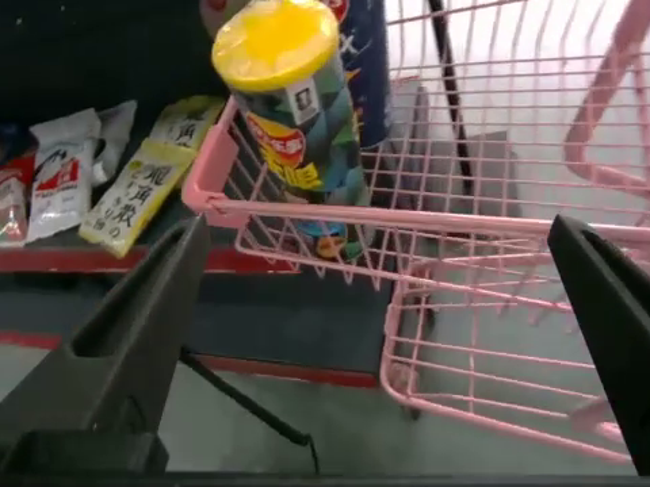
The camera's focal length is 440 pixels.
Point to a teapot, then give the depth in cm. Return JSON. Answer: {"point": null, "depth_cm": null}
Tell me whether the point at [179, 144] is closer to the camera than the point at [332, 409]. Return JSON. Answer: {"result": true}
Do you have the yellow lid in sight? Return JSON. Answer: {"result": true}
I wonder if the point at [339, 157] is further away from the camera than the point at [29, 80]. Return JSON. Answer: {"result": false}
